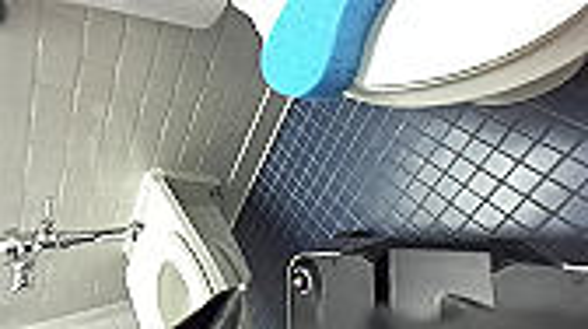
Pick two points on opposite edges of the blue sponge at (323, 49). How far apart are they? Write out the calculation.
Physical span ≈ 12.7 cm
Edges: (264, 49), (362, 49)
Span in the image = 362 - 264 = 98 px
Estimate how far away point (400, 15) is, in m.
0.340
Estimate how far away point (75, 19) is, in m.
0.654
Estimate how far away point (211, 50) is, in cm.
88.8
